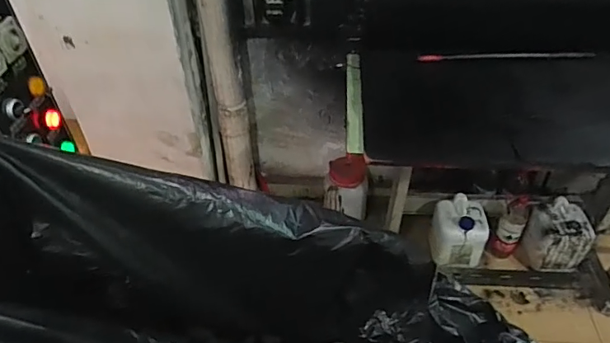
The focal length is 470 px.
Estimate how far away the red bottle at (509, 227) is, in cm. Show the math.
Edges: (524, 196), (497, 257)
Real size ≈ 25.6 cm
Size in pixels = √((524 − 497)² + (257 − 196)²) = 67 px
Depth = focal length × real size / size in pixels = 470 × 25.6 / 67 = 179.6 cm
